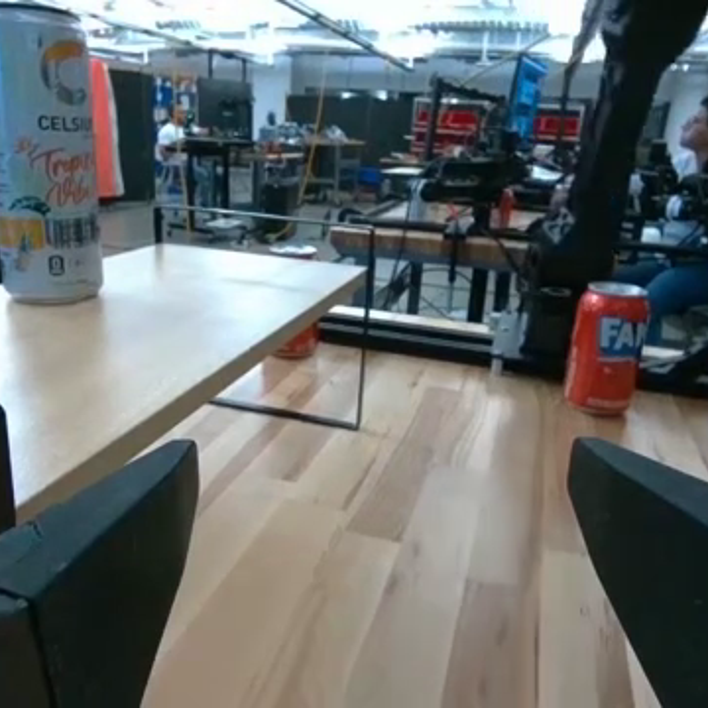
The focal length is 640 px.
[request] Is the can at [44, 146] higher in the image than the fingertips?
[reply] yes
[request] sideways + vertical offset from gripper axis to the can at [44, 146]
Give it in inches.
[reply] left 6.4 inches; up 1.8 inches
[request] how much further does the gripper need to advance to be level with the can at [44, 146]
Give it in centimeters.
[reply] 25.5 centimeters
